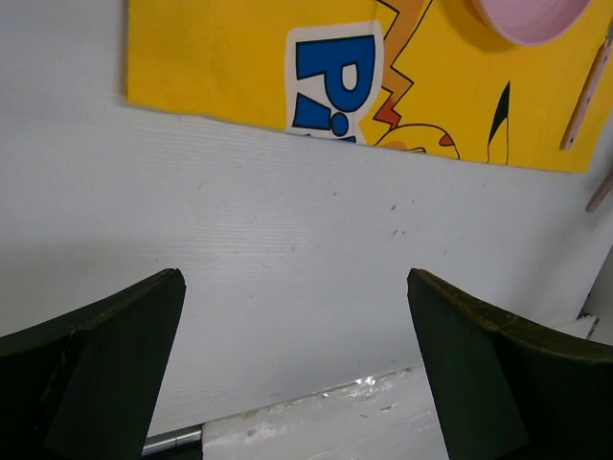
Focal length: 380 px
- Can you tell me whether point 34,139 or point 501,392 is closer to the camera?
- Point 501,392
- Can you tell me whether point 78,84 or point 346,171 is closer to the camera?
- Point 78,84
- Can you tell me whether point 150,144 or point 465,287 is closer to the camera?
- Point 150,144
- Distance of point 577,134 from the lens?
- Around 45.3 centimeters
- need distance point 346,171 to point 465,287
- Around 26.1 centimeters
